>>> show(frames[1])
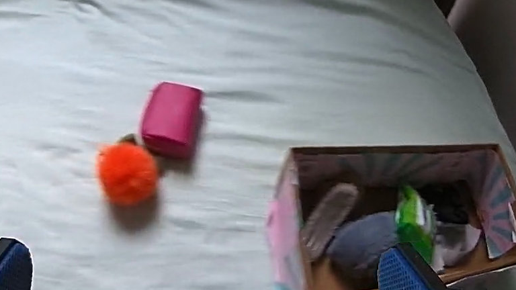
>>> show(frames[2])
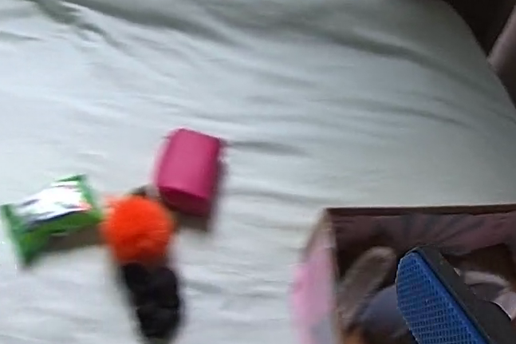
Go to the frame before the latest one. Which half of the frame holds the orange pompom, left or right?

left

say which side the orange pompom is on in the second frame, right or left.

left

